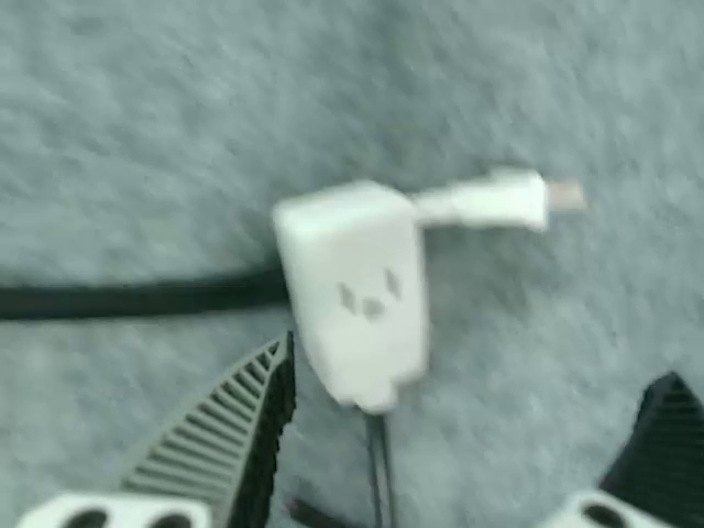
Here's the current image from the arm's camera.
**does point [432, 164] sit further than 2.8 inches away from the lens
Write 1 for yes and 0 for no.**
1

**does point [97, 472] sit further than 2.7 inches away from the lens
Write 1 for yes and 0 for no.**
1

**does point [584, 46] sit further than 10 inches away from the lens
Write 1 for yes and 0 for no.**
0

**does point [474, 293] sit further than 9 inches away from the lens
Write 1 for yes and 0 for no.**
0

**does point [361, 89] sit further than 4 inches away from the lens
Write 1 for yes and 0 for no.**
1

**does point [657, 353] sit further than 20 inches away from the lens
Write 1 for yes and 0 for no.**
0

